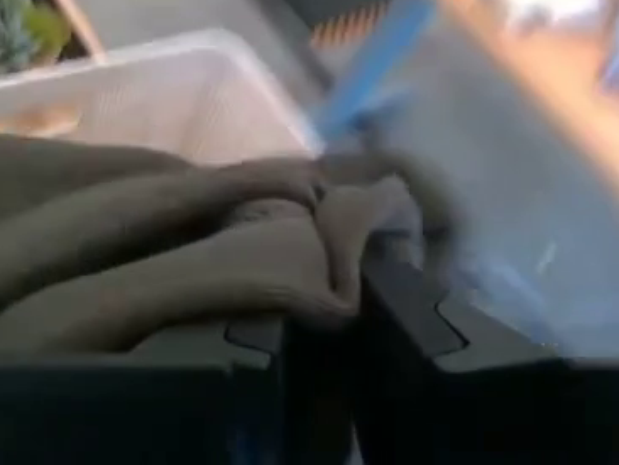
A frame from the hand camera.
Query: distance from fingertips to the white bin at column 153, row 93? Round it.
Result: 29 centimeters
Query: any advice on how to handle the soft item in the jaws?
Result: keep a firm pinch on a fold and move it slowly so it doesn't slip or snag.
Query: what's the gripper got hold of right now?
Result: it's gripping a piece of brownish fabric.
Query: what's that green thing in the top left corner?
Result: looks like a plant
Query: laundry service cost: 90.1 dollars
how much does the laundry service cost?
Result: 90.1 dollars
